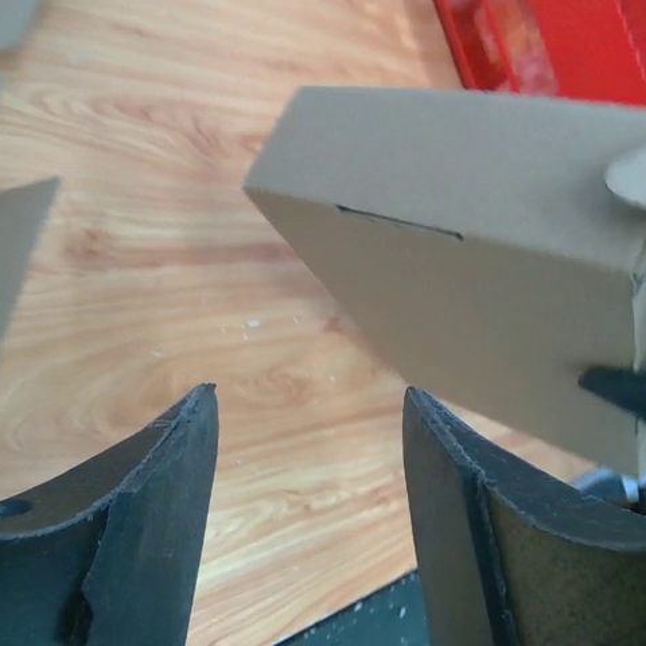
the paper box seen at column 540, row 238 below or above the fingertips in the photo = above
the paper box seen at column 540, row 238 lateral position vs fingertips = 0.079 m to the right
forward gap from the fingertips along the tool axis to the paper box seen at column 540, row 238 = 0.069 m
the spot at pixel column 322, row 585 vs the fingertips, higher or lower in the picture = lower
